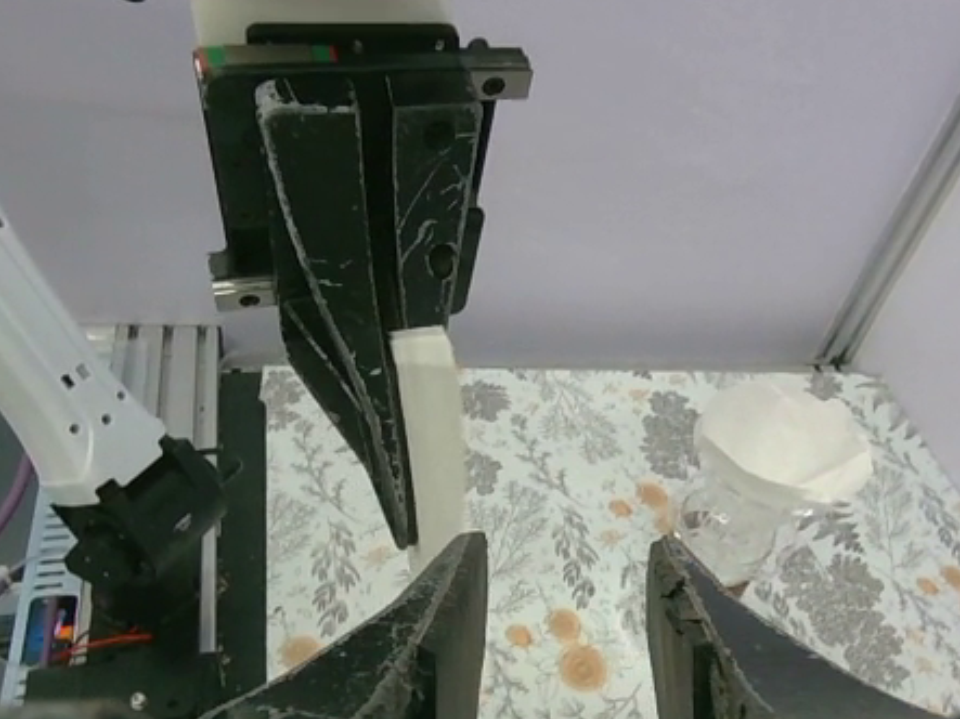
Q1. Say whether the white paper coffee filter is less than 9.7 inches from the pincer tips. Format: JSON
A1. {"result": false}

